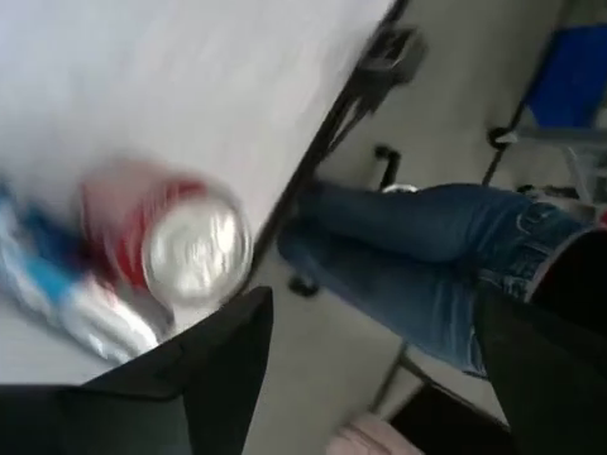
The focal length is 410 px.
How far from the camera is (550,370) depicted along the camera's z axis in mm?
70

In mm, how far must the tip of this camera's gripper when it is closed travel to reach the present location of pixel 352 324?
1660

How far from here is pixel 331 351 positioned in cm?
167.8

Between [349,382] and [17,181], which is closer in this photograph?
[17,181]

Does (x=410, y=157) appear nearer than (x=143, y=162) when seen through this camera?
No

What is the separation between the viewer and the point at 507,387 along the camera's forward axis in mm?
85

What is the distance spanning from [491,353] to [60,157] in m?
0.26

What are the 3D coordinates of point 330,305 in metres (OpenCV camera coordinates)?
(0.110, 0.306, 1.607)

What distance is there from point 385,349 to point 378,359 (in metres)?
0.06

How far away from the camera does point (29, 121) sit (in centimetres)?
24.5

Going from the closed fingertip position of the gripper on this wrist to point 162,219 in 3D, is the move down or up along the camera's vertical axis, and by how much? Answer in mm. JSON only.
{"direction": "up", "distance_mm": 24}

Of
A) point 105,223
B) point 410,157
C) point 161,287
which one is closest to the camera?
point 161,287

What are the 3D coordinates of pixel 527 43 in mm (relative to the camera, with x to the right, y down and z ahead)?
(1125, -923, 1960)

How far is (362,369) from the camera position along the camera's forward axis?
1836 millimetres

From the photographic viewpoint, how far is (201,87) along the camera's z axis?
0.30 meters

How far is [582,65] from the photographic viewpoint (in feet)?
6.29

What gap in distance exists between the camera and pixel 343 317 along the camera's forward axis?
1.67 meters

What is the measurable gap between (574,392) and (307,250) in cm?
82.4

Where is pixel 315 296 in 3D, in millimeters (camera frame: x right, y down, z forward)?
(48, 259, 1540)

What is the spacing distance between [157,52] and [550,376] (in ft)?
0.94

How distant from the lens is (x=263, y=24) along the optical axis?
0.32m

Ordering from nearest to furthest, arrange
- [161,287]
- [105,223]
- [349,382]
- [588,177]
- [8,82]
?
[161,287], [105,223], [8,82], [349,382], [588,177]

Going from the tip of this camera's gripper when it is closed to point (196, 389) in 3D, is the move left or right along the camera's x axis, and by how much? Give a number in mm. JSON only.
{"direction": "left", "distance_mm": 34}

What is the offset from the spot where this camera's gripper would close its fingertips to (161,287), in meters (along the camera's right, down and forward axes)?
(-0.081, 0.007, 0.078)

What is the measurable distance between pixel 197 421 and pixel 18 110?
247mm

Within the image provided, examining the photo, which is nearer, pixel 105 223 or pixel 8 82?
pixel 105 223

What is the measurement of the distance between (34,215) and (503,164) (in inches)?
88.16
